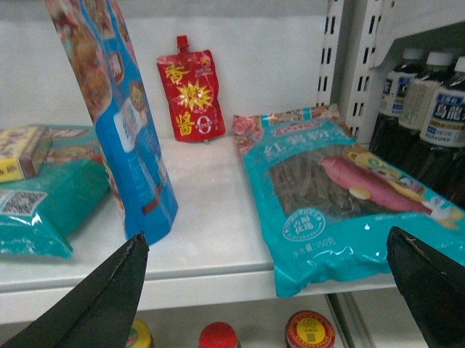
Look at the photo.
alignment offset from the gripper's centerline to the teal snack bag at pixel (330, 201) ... Right: 84 mm and down: 97 mm.
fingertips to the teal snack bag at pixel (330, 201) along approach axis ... 169 mm.
